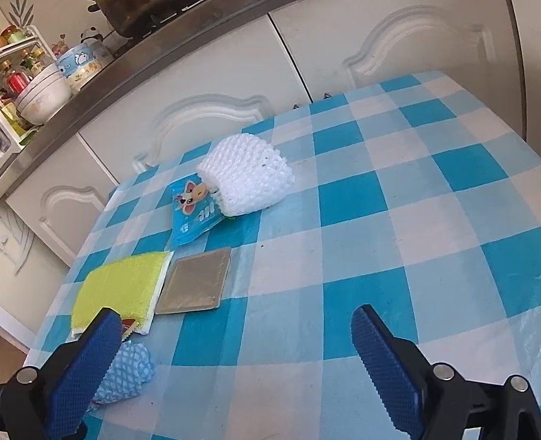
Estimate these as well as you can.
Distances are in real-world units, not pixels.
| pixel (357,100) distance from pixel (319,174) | 16.7 cm |
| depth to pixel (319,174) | 29.9 cm |
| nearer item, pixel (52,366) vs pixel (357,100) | pixel (52,366) |
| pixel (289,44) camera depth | 39.5 cm |
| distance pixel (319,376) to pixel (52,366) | 13.8 cm |
